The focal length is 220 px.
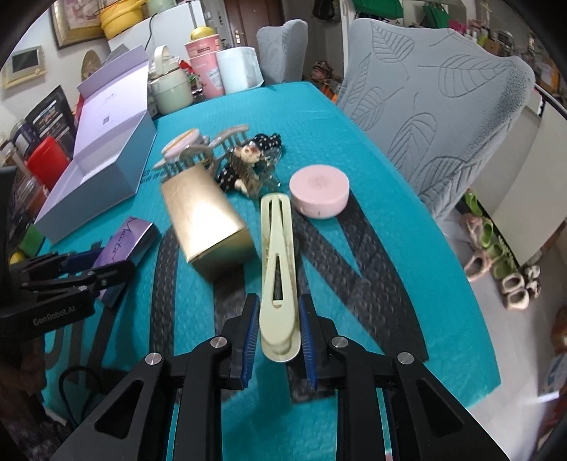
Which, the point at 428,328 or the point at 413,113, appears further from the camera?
the point at 413,113

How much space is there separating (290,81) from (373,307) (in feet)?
2.19

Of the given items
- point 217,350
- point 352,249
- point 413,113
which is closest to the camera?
point 217,350

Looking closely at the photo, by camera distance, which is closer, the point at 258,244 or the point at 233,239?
the point at 233,239

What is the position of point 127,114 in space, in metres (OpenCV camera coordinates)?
(-0.319, -0.269, 0.318)

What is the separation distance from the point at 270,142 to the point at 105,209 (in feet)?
0.81

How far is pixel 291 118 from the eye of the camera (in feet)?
0.96

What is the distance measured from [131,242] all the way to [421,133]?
36.1 centimetres

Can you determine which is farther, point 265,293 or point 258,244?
point 258,244

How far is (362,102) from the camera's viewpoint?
1.141 feet

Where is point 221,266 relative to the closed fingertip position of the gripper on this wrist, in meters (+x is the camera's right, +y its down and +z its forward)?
(-0.041, -0.020, 0.017)

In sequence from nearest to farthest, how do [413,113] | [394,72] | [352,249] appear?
[352,249] → [413,113] → [394,72]

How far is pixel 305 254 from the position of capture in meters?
0.16

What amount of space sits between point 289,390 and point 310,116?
33.4cm

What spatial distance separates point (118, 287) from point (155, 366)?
0.451 feet

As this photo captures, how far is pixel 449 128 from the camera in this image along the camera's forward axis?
170 millimetres

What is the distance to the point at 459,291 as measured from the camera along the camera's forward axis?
11.8 centimetres

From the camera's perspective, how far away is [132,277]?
157 millimetres

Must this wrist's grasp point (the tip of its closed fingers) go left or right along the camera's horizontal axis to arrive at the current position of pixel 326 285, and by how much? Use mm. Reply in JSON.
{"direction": "right", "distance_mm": 31}

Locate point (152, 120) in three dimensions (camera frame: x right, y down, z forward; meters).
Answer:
(-0.331, -0.321, 0.438)

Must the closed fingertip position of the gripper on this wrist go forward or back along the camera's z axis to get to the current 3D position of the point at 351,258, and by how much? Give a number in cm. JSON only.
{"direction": "forward", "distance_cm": 2.1}

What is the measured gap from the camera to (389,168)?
199mm

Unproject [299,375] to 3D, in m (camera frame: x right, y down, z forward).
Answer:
(0.012, 0.076, 0.108)

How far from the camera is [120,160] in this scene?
0.21 meters

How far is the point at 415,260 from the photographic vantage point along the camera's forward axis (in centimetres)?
14.0

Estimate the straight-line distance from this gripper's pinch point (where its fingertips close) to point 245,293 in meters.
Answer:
0.03

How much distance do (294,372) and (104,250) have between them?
20.7 cm
